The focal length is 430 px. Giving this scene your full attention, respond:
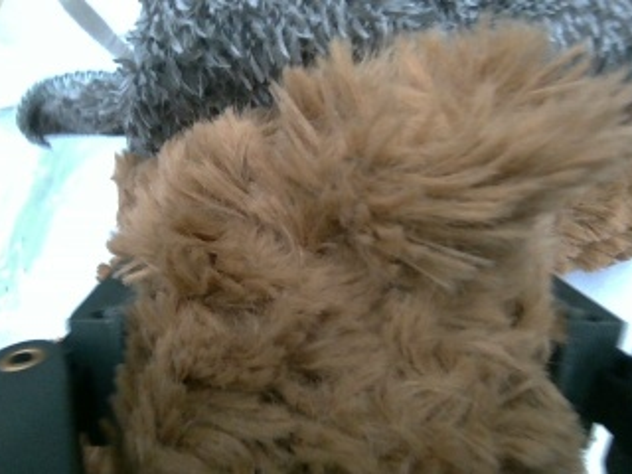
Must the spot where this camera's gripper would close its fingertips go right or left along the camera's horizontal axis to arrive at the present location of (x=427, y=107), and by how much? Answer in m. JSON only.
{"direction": "right", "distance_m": 0.018}

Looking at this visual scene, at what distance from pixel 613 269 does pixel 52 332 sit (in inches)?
10.26

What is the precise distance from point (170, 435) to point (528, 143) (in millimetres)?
73

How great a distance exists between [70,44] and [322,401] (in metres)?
0.35

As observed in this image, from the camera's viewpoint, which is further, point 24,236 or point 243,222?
point 24,236

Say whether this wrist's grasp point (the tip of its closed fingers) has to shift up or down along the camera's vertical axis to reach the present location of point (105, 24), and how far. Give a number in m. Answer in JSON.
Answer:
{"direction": "up", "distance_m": 0.117}

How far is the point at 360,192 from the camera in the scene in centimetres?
7.2

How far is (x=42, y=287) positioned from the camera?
233mm

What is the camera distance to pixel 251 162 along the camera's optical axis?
0.07 m

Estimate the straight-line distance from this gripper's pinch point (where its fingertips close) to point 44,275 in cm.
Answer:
20.0

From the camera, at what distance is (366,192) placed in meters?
0.07

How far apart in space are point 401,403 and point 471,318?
1.8cm

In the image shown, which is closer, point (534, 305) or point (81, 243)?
point (534, 305)

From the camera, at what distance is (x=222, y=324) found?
70 millimetres

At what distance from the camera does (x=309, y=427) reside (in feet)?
0.22

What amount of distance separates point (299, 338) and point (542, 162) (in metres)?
0.05

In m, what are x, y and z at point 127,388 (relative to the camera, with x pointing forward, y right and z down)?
(0.068, -0.031, 0.025)

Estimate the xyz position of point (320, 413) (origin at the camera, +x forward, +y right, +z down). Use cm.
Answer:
(6.9, 0.1, 2.8)

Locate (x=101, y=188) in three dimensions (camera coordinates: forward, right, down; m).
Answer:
(0.248, -0.129, -0.029)

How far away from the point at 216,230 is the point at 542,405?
60 millimetres

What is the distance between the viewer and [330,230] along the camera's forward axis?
0.07 metres

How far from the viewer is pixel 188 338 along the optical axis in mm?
69

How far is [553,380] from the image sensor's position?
76 millimetres

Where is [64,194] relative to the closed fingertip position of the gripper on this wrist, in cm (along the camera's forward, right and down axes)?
(14.0, -15.7, -3.4)
